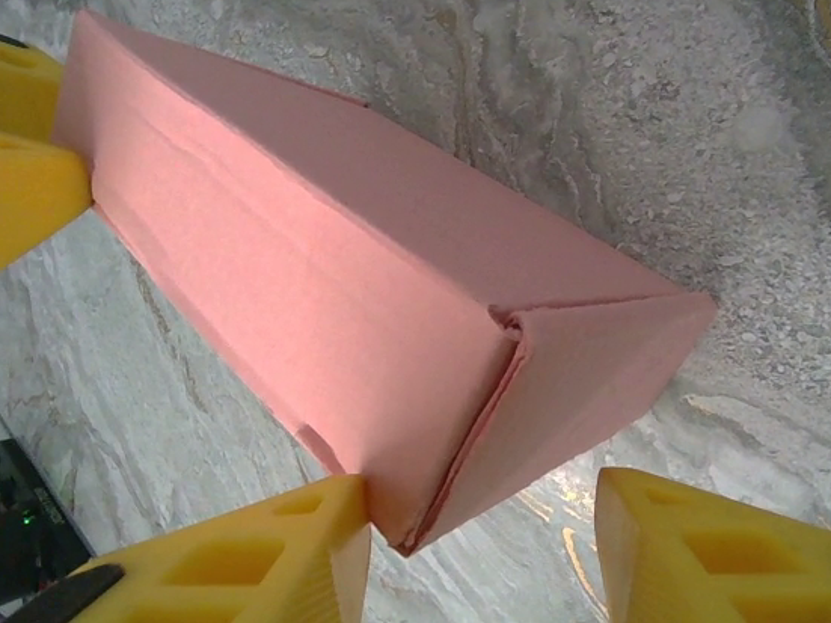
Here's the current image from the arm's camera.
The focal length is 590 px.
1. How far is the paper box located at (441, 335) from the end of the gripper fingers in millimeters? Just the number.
31
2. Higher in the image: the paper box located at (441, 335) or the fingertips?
the paper box located at (441, 335)
